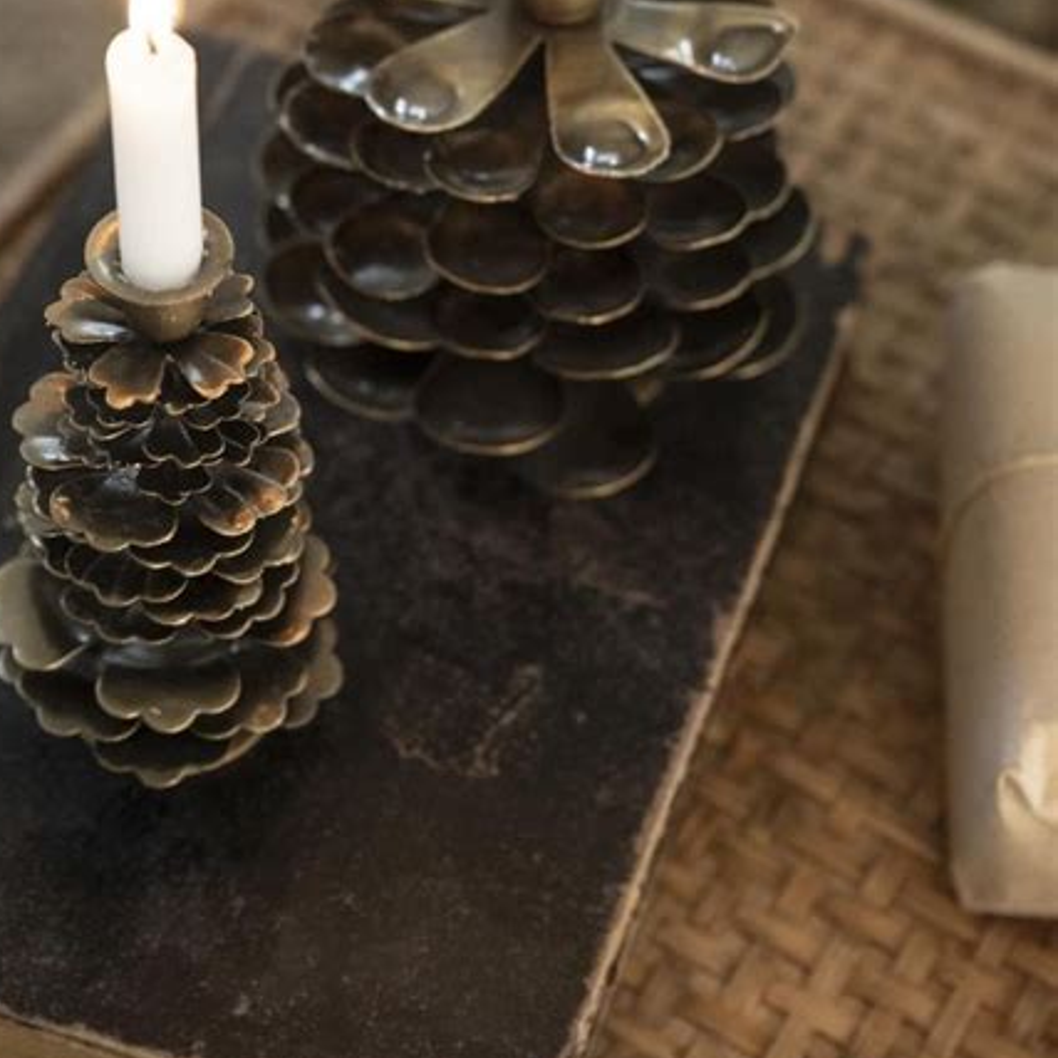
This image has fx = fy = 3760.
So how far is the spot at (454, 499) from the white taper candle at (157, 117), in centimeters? About 13.6 centimeters.
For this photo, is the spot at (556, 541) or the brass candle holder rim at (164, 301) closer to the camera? The closer one is the brass candle holder rim at (164, 301).
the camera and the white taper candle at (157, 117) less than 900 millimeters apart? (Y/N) Y
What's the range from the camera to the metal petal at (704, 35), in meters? 0.630 meters, roughly.
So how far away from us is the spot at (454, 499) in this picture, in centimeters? About 65.4 centimeters from the camera.
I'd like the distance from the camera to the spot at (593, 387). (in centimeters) It's 66.1 centimeters away.
